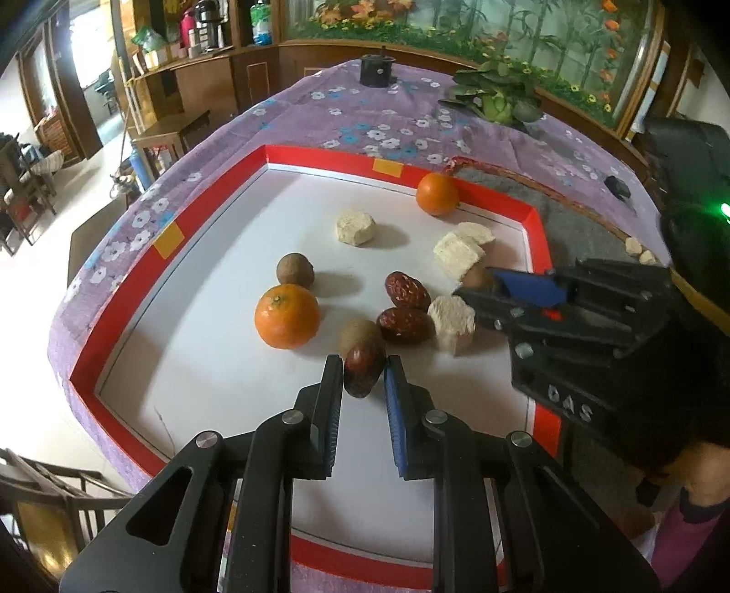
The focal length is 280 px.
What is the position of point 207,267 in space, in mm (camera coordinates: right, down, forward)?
(-107, -21, 173)

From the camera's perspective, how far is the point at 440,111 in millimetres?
366

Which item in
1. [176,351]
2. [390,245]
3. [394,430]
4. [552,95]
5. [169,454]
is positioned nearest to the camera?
[394,430]

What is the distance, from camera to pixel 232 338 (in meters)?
0.147

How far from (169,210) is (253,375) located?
0.193 m

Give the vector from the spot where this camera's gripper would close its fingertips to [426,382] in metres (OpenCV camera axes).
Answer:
(0.034, 0.009, 0.008)

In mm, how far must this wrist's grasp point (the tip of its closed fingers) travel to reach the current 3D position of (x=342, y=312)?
40

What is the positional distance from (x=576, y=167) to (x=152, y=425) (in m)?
0.630

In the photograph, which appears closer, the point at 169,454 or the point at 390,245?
the point at 169,454

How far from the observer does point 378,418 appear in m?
0.128

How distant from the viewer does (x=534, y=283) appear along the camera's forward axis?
0.451 feet

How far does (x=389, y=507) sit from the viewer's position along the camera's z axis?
0.103m

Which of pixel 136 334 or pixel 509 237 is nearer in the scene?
pixel 136 334

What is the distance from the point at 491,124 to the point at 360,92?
22.8cm

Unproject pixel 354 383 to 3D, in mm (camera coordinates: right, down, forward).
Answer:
(-3, 37, 118)

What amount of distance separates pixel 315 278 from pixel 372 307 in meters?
0.040

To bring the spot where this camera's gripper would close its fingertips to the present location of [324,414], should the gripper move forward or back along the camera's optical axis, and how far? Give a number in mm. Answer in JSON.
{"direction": "back", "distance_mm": 50}

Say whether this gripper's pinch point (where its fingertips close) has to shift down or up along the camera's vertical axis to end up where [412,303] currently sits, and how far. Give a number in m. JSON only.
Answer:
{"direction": "up", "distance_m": 0.032}

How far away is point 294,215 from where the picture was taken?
0.674 feet

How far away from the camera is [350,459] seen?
11.6 centimetres

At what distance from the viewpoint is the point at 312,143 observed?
28.2 cm

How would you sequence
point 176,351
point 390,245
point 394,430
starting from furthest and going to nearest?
1. point 390,245
2. point 176,351
3. point 394,430

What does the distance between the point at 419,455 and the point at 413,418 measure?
1.4 cm

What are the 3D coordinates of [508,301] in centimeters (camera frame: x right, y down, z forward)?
(7.1, 0.2, 12.2)

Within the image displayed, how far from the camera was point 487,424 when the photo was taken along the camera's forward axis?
126 millimetres

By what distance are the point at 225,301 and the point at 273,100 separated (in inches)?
14.06

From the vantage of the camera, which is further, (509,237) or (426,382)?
(509,237)
